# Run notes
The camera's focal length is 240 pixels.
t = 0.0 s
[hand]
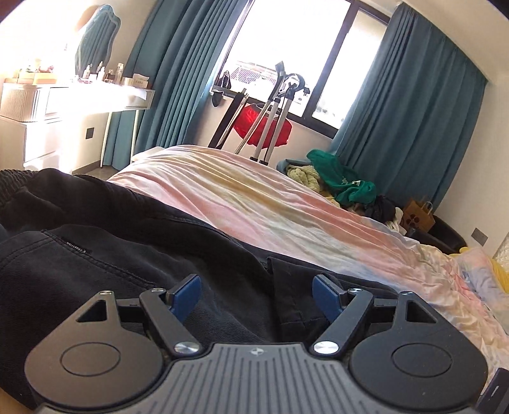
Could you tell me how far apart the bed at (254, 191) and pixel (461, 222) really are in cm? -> 214
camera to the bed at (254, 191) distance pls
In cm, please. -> 63
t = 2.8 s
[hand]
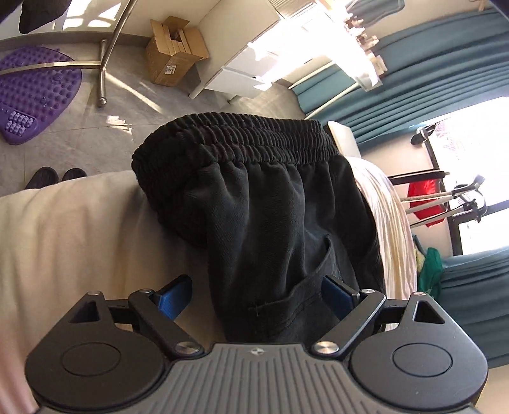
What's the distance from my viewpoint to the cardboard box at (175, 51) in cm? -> 85
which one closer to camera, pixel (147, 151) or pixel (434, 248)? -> pixel (147, 151)
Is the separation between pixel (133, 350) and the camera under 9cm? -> yes
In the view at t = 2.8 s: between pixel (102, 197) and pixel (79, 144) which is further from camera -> pixel (79, 144)
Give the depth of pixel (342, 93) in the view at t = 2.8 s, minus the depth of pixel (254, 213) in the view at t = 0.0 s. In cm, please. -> 112
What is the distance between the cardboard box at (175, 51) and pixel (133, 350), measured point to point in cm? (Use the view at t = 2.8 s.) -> 121
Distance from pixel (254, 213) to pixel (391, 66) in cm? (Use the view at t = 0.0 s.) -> 193
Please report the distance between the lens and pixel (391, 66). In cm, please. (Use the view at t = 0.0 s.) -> 143
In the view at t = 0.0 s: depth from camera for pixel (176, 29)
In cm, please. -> 142
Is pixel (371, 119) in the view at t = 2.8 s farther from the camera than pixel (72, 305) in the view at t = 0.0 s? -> yes
